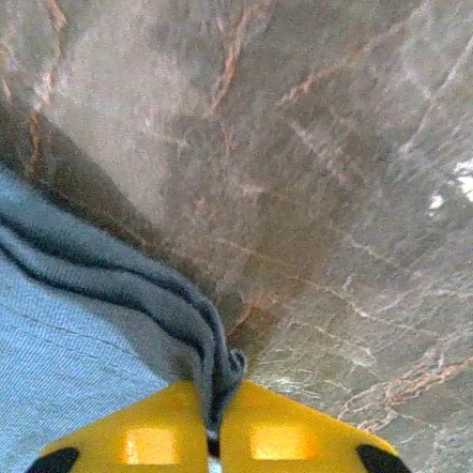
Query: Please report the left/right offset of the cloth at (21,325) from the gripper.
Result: 42 mm left.
